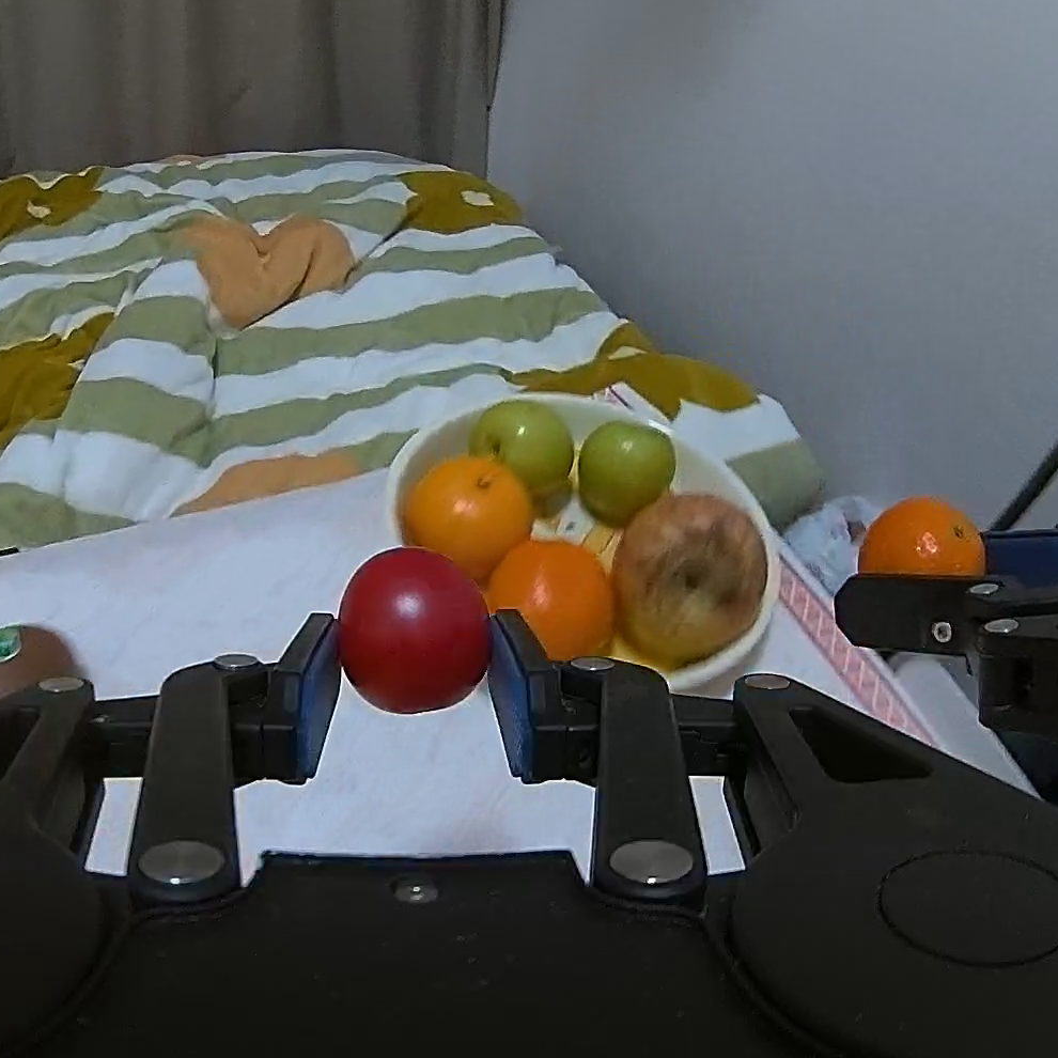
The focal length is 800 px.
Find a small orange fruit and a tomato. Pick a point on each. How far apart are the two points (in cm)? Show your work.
Small orange fruit: at (920, 534), depth ≈ 16.9 cm
Tomato: at (409, 621), depth ≈ 14.0 cm
Gap in the image plane ≈ 12.6 cm
Depth gap = 16.9 - 14.0 = 2.9 cm
Straight-line distance = √(gap in the image plane² + depth gap²) = √(12.6² + 2.9²) = 12.9 cm
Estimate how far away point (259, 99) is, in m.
1.366
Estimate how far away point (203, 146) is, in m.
1.364
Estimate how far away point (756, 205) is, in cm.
89.8
